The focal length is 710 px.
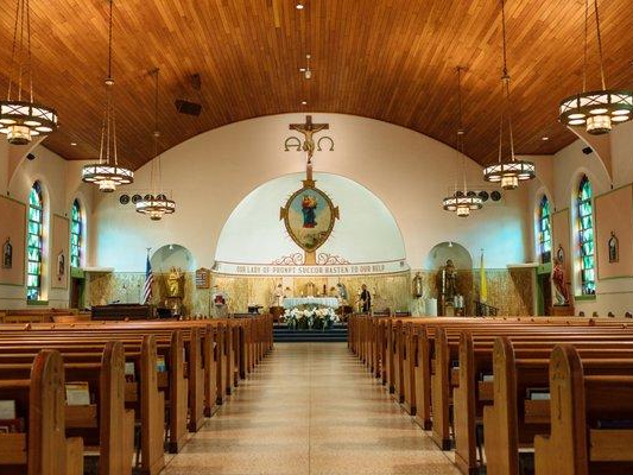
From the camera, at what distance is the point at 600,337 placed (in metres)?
5.10

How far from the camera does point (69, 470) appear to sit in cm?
313

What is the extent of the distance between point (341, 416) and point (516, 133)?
13818 millimetres

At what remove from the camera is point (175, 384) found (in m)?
5.53

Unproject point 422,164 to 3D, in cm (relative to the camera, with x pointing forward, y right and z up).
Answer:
(2240, 334, 231)

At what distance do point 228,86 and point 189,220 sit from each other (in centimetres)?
550

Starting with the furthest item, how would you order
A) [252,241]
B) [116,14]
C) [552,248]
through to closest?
[252,241] → [552,248] → [116,14]

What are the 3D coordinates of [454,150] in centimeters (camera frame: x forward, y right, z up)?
(2250, 438, 277)

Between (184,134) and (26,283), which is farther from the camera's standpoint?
(184,134)

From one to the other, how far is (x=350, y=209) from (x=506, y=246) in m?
5.46

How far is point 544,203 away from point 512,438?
1923 centimetres

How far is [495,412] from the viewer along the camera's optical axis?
3935mm

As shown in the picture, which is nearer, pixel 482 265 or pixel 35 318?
pixel 35 318

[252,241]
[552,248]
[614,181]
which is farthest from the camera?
[252,241]

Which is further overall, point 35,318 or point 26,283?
point 26,283

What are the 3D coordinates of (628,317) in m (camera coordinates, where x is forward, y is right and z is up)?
(14.78, 6.50, -1.67)

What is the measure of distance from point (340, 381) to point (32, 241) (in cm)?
1168

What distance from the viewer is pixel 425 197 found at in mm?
22308

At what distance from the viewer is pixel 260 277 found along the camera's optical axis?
24.2 meters

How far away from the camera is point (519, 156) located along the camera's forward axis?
21.2m

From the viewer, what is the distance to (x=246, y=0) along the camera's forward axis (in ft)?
42.9

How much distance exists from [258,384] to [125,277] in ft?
44.0

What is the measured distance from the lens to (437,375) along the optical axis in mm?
5672
